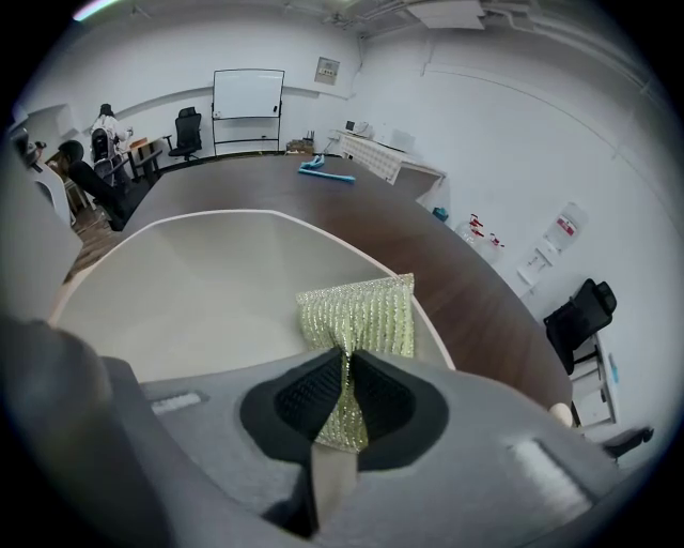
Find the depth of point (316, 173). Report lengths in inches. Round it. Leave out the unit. 18
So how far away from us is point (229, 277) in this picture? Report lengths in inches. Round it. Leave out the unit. 6
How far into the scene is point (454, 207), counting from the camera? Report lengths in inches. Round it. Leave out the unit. 76
